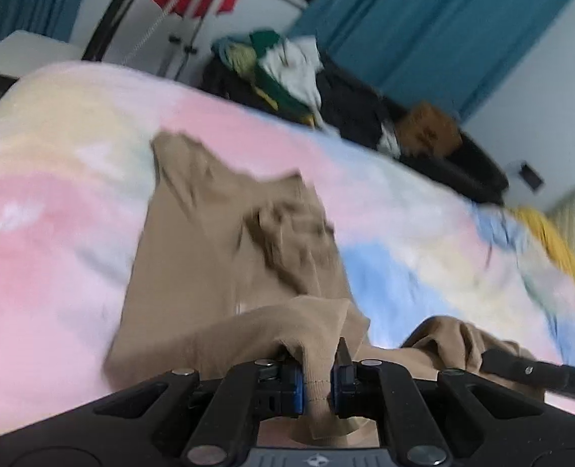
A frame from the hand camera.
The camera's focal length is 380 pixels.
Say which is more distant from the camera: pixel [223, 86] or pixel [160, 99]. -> pixel [223, 86]
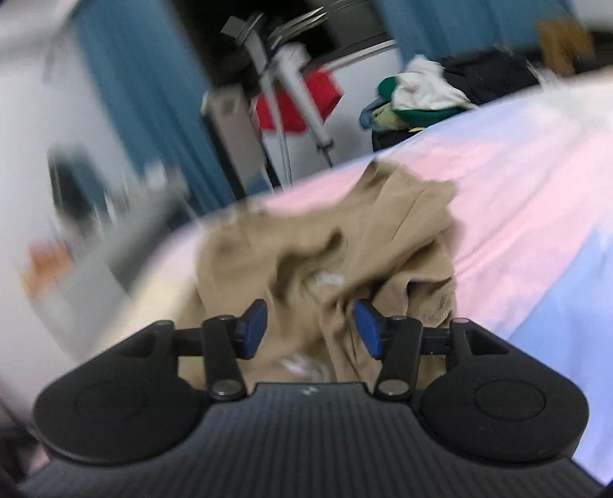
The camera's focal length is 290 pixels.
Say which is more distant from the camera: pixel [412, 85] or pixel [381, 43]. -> pixel [381, 43]
